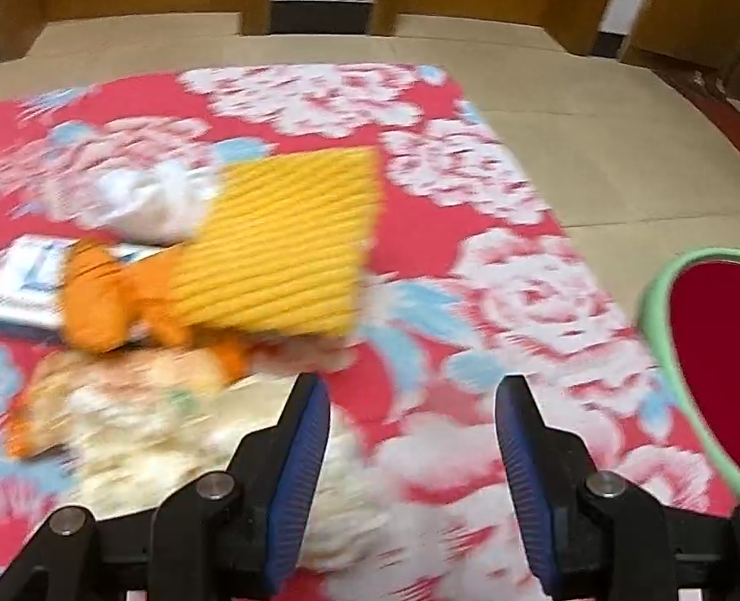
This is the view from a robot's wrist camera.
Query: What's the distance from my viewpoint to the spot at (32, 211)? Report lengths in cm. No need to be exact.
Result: It's about 26 centimetres away.
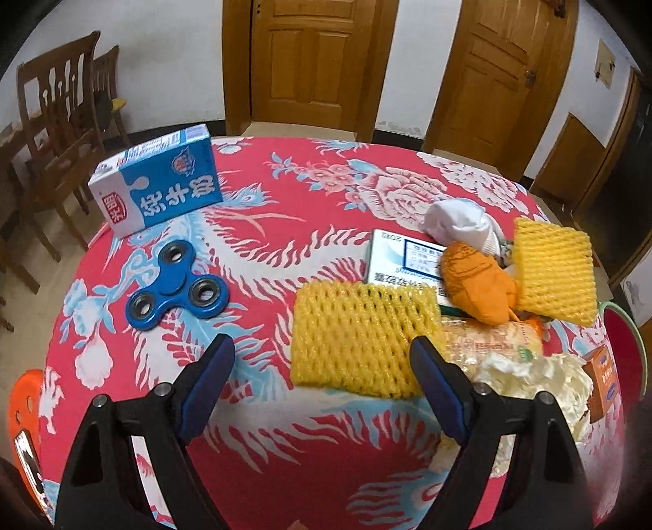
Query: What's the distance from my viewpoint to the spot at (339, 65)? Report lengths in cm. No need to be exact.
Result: It's about 124 centimetres away.
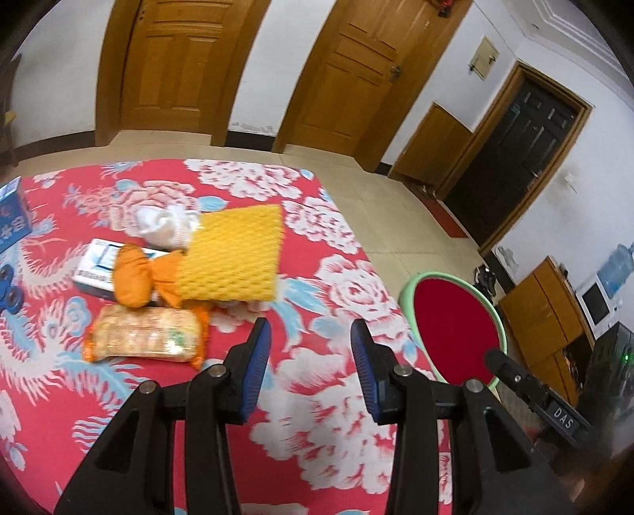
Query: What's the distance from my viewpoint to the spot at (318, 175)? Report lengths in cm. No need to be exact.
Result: It's about 165 centimetres away.
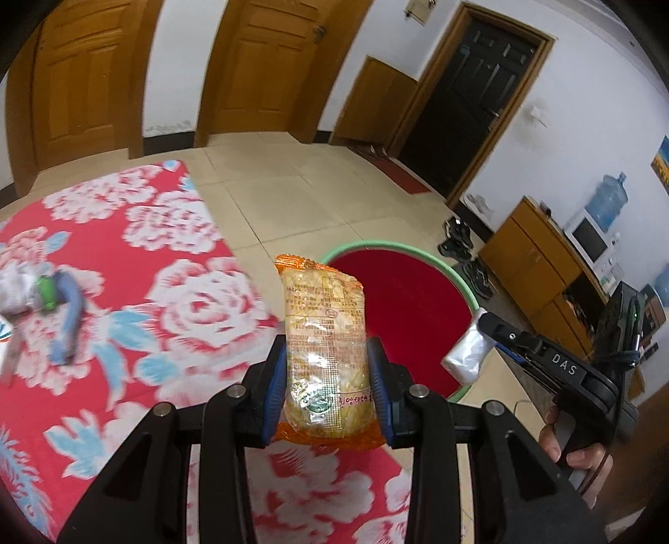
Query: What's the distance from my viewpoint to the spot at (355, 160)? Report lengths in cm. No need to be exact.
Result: It's about 202 centimetres away.
